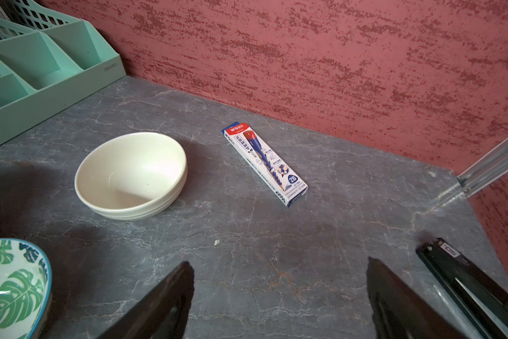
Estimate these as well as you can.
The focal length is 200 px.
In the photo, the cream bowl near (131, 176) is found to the left of the gripper.
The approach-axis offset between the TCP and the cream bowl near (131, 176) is eighteen centimetres.
